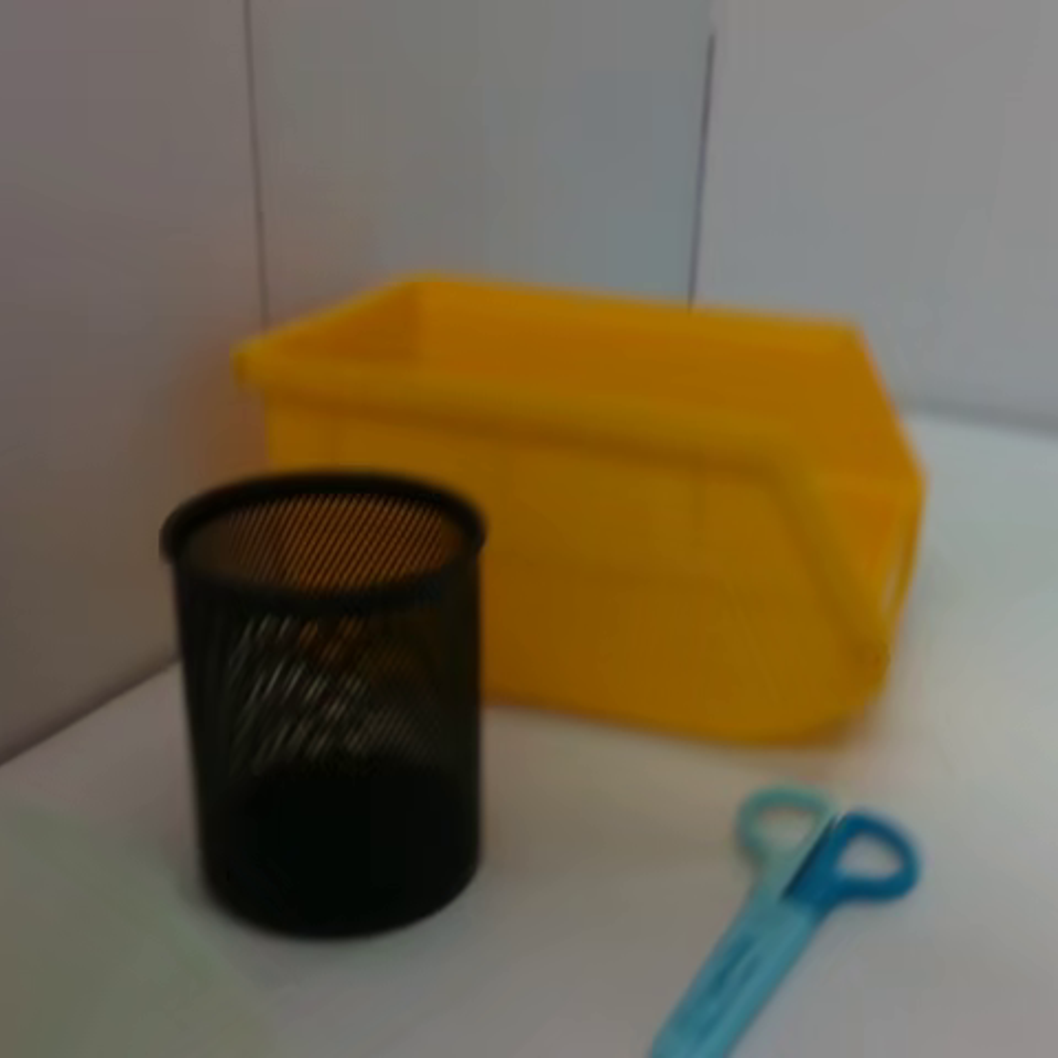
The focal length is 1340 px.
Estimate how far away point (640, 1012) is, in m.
0.33
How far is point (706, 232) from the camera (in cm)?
84.1
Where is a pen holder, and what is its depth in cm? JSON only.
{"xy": [329, 704], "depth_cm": 32.9}
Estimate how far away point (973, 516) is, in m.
0.65
